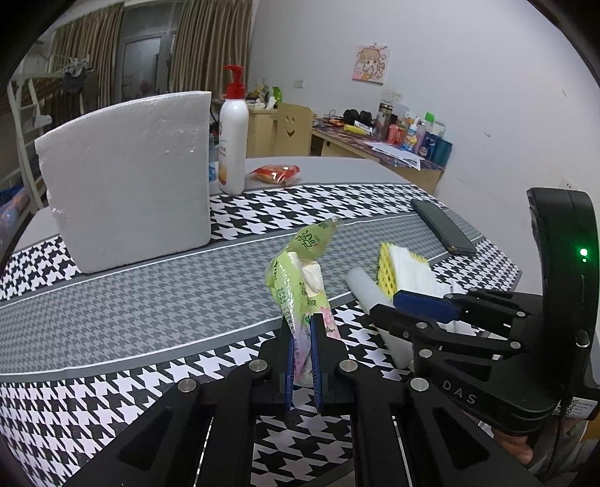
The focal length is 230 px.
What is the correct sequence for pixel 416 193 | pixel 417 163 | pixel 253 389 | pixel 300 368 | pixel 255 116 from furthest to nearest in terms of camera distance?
pixel 255 116 → pixel 417 163 → pixel 416 193 → pixel 300 368 → pixel 253 389

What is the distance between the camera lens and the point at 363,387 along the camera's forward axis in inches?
2.63

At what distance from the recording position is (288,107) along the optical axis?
1.031m

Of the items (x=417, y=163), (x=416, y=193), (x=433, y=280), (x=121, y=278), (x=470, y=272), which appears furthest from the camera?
(x=417, y=163)

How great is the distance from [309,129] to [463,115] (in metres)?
0.808

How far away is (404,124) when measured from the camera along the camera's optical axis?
3.360 feet

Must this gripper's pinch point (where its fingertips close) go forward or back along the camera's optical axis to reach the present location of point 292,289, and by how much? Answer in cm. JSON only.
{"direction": "back", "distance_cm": 2.1}

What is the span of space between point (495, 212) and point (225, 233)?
1179 mm

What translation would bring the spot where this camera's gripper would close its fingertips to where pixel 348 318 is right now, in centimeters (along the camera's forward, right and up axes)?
(6.8, 4.2, -1.6)

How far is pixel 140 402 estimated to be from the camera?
0.108 m

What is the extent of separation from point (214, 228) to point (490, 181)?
119.0 cm

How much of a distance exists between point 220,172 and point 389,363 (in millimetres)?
331

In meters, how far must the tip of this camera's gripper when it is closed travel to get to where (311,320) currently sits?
0.019

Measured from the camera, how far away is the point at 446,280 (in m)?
0.262

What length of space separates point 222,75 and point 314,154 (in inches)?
114.69

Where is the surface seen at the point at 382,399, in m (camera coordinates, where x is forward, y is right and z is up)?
(0.060, 0.026, -0.044)

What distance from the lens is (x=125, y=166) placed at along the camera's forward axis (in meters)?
0.138

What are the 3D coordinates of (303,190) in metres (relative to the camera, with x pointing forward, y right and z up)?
(0.380, 0.002, 0.119)

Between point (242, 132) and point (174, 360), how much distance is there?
28.4 centimetres

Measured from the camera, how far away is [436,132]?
93.1cm

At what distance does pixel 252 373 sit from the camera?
7.4 centimetres

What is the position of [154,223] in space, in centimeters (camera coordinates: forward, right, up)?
(18.7, -14.2, 3.6)

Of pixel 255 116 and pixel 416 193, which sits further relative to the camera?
pixel 255 116

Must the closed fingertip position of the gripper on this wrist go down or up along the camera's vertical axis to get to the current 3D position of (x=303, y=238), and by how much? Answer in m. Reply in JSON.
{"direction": "up", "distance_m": 0.048}

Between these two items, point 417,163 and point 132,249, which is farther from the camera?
point 417,163

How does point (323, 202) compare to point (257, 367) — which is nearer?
point (257, 367)

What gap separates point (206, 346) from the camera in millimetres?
156
